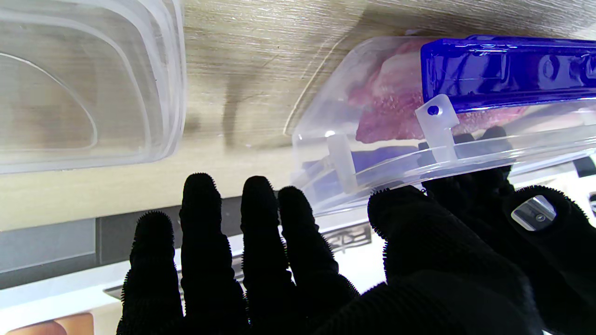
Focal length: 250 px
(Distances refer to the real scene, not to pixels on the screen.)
**How far would I have to move to get from pixel (158, 59) to pixel (148, 310) in a straight line?**
about 9 cm

**the depth at pixel (158, 59)?**
about 10 cm

**When you look at this picture and think about how far things are from the camera, which would you say is nearer, pixel (374, 42) or pixel (148, 310)?**
pixel (148, 310)

**Between pixel (36, 195) and pixel (375, 63), what's closest to the camera?**
pixel (375, 63)

**In this picture, how far from the camera is pixel (241, 79)?**
about 13 cm

**What distance separates pixel (287, 26) from the camera?**
about 10 cm

**Based on this photo, what's the distance between pixel (374, 42) and pixel (287, 26)?**
about 5 cm

**What's the 3D distance pixel (375, 63) to pixel (241, 79)?**
about 7 cm

